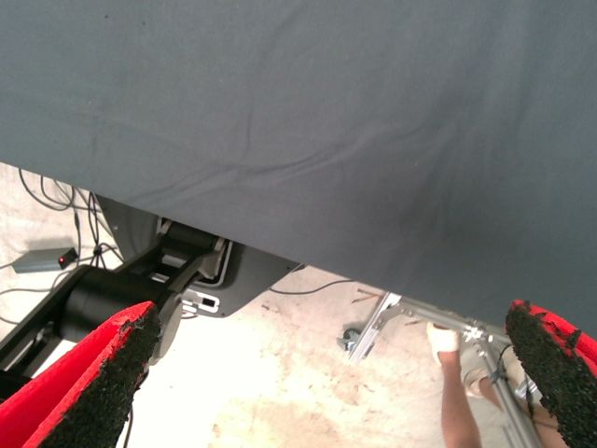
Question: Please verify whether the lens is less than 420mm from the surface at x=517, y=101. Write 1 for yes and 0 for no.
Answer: 1

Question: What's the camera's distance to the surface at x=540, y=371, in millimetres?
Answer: Approximately 81mm.

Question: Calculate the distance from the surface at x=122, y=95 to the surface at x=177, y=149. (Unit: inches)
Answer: Roughly 1.9in in a straight line.

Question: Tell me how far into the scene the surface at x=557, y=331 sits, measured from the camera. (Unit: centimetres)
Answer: The surface at x=557, y=331 sits about 8.1cm away.

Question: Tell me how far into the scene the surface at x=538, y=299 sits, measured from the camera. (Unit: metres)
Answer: 0.286m.

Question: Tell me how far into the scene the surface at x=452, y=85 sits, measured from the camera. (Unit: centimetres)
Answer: About 22.4cm from the camera.

